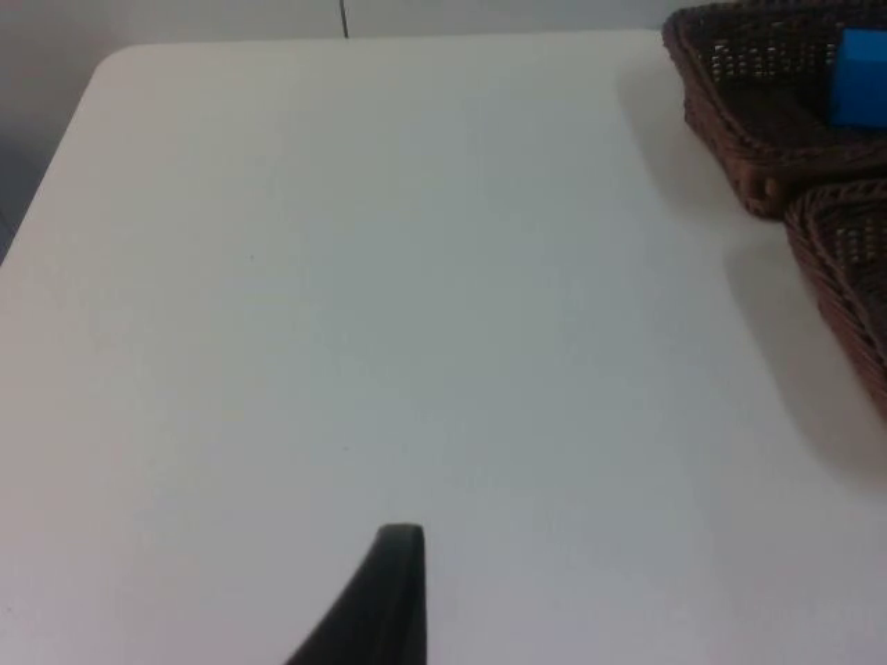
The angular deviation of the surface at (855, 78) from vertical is 4 deg.
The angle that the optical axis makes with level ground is 49 deg.
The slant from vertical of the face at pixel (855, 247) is 24 deg.
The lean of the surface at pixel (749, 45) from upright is 19 deg.
